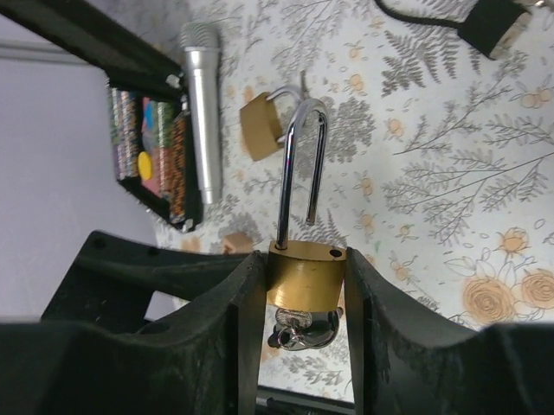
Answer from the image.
[INFO] sensor-to-surface at (404, 124) distance (inches): 12.3
[INFO] camera depth of the surface at (125, 20) (inches): 27.8
[INFO] the surface at (277, 285) depth (from camera) (inches): 5.8
[INFO] depth reading for the surface at (543, 31) (inches): 8.9
[INFO] depth to the surface at (331, 117) (inches): 14.7
[INFO] closest to lens, the surface at (195, 66) or the surface at (413, 293): surface at (413, 293)
